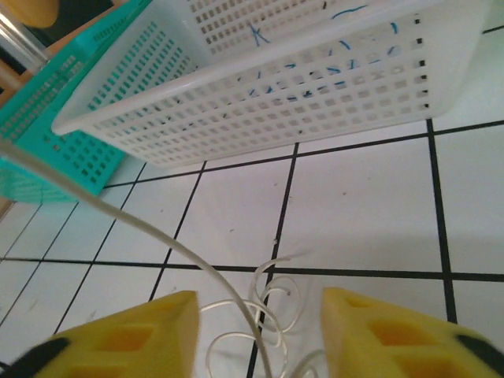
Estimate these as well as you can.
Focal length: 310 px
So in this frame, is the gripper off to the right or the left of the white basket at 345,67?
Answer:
left
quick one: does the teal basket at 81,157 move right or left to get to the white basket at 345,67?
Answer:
right
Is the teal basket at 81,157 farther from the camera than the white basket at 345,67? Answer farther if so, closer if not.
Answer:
farther
